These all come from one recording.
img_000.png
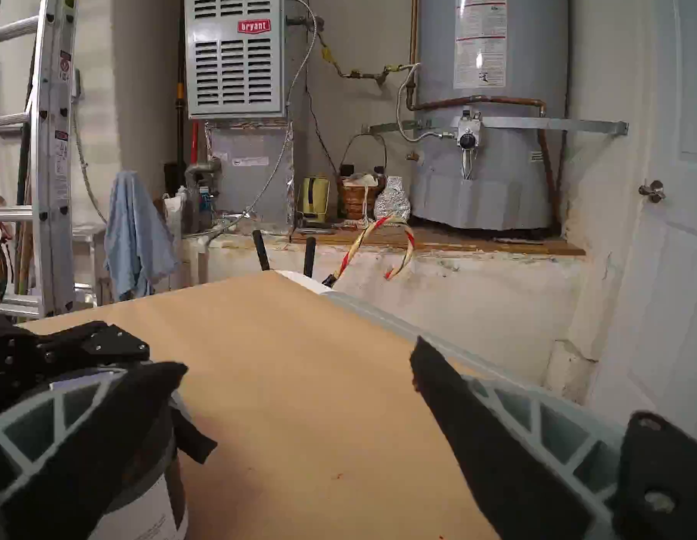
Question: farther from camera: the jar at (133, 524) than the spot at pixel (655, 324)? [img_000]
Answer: no

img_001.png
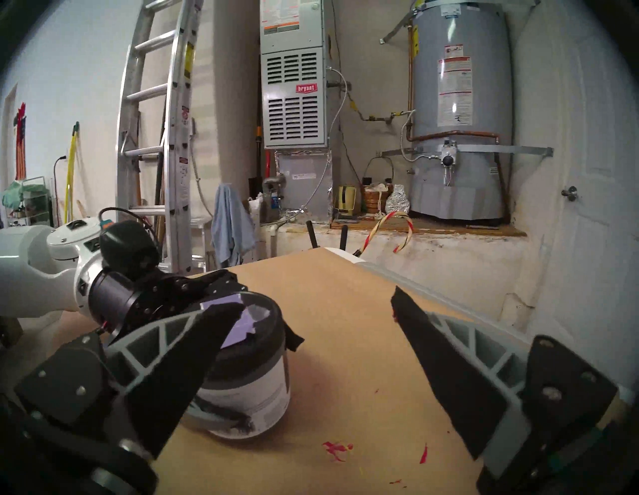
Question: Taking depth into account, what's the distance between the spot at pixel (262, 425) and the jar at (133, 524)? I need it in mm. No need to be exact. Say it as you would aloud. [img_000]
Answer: one hundred twenty-five millimetres

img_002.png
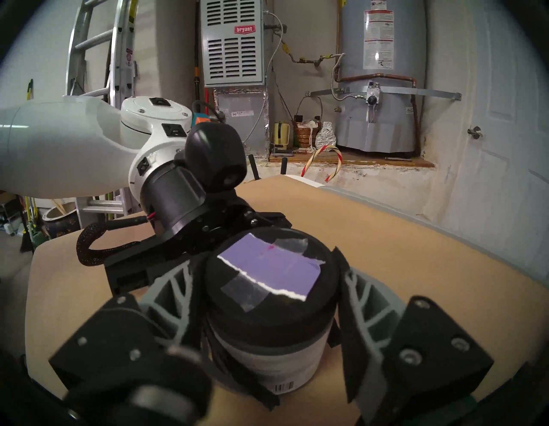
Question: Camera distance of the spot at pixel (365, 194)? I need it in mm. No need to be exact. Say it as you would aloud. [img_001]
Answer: one thousand six hundred two millimetres

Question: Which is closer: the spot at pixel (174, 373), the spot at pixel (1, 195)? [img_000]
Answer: the spot at pixel (174, 373)

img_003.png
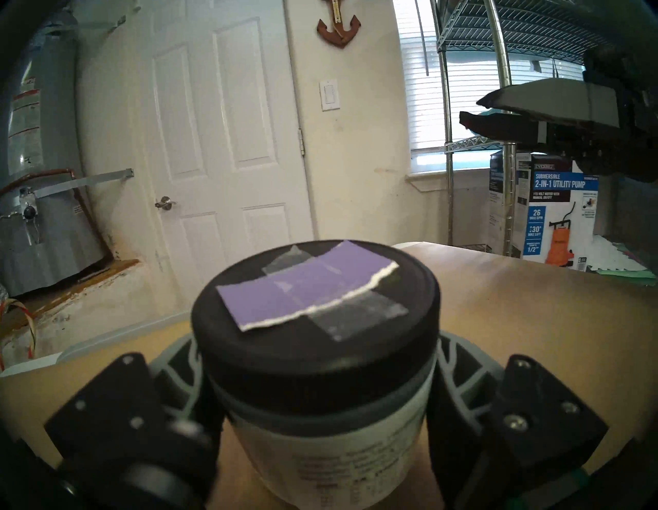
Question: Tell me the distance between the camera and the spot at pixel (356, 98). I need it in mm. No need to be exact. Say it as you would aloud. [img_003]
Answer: eight hundred ninety-six millimetres

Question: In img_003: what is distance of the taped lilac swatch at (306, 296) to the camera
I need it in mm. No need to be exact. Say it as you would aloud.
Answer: sixty-six millimetres

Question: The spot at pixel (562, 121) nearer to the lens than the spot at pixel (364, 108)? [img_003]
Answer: yes

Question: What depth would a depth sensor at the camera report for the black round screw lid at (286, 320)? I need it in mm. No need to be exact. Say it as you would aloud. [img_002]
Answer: seventy-four millimetres

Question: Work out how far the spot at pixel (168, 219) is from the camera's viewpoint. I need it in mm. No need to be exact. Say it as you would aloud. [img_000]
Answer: one thousand three hundred fifty-eight millimetres

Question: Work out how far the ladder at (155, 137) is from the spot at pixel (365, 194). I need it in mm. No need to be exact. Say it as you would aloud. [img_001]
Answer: one thousand three hundred eighty-seven millimetres

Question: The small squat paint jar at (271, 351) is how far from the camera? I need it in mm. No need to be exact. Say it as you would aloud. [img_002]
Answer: seventy-nine millimetres

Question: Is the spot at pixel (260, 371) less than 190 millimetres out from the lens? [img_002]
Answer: yes

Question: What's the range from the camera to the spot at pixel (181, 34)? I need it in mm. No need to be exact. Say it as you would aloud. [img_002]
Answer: one thousand two hundred sixty-three millimetres

